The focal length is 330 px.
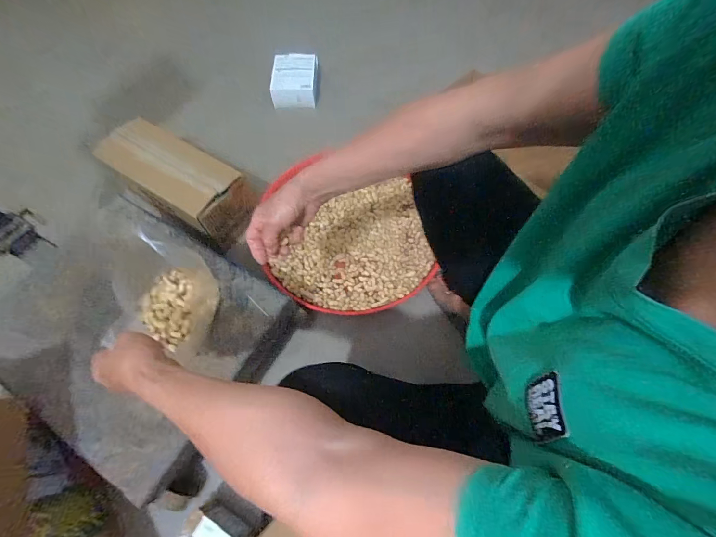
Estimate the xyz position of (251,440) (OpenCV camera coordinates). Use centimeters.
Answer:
(-7.6, 12.3, 23.3)

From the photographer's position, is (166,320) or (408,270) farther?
(408,270)

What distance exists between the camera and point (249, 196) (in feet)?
2.83

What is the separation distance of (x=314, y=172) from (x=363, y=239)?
1.545ft

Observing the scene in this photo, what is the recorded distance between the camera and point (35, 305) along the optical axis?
622mm

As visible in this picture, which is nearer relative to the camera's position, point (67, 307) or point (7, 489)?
point (7, 489)

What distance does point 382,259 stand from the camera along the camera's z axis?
0.86 m

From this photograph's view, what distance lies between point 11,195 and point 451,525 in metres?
1.00

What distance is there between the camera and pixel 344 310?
778 millimetres

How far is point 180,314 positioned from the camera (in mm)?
607

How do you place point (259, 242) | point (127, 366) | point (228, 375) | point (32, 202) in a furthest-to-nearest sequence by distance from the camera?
point (32, 202) > point (228, 375) > point (259, 242) > point (127, 366)

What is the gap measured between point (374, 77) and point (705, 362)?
1.38 metres

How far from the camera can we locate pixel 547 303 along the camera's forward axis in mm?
252

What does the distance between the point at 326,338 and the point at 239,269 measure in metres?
0.27

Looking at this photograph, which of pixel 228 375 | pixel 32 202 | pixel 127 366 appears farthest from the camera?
pixel 32 202

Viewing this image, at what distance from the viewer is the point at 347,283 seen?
83.5 centimetres

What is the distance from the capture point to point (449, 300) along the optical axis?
78.4cm

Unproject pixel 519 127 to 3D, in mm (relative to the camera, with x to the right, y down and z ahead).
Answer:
(164, -143, 332)

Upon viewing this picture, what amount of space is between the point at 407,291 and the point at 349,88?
92.9 cm

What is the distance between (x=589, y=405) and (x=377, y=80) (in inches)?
54.13

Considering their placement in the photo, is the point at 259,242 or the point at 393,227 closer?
the point at 259,242

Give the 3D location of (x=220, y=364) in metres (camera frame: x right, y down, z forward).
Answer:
(-0.249, 0.175, 0.592)

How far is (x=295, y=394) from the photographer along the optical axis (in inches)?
11.02
